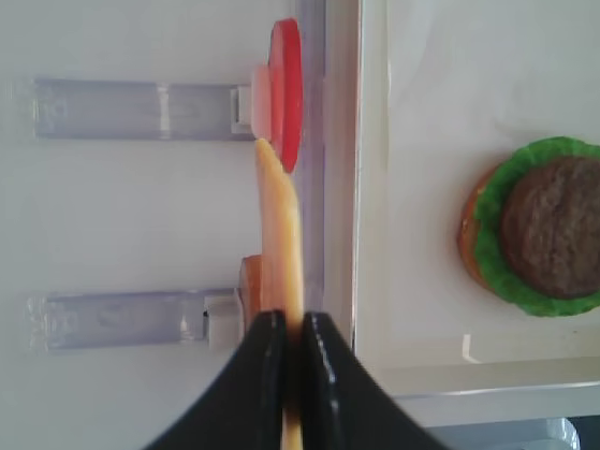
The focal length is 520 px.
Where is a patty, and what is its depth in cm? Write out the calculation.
Pixel: (566, 217)
Edge pixels: (566, 157), (566, 298)
Size in pixels = 298 - 157 = 141 px
Actual size: about 8.7 cm
Distance from the camera = focal length * actual size / size in pixels = 520 * 8.7 / 141 = 32.1 cm
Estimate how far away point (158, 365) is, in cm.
33.5
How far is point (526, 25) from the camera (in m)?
0.351
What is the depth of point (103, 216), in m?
0.320
